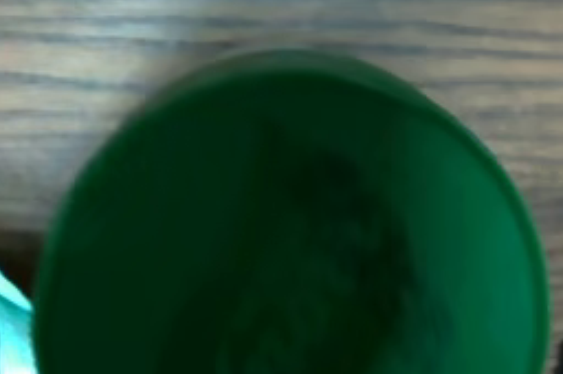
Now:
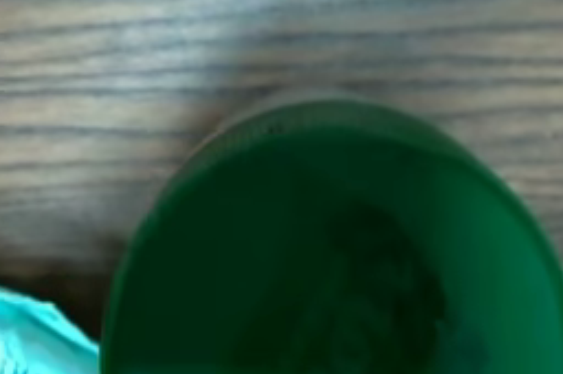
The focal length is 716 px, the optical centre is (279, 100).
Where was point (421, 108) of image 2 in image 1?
[391, 69]
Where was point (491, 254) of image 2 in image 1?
[464, 215]
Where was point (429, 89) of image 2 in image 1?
[399, 54]
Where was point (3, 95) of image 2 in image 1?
out of view
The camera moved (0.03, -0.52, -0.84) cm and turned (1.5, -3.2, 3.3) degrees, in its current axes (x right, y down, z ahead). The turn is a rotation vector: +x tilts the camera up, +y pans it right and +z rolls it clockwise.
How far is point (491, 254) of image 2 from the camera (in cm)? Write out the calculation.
Same point in image 1: (464, 215)
Lens distortion: small
Without the rotation = (464, 215) rotated by (-1.5, 3.2, -3.3) degrees = (515, 224)
Parallax in y = 224 − 254 = -30 px
Pixels from centre = 224 − 100 = 124 px
Depth = (focal length × move down − pixels from centre × move ahead) ÷ parallax = (716 × (-0.52) − 124 × (-0.84)) ÷ (-30) = (-372.32 − (-104.16)) ÷ (-30) = -268.16 ÷ (-30) = 8.9 cm
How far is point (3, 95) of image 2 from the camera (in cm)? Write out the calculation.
Same point in image 1: out of view, so can't triangulate
Depth by eye ≈ 17.8 cm
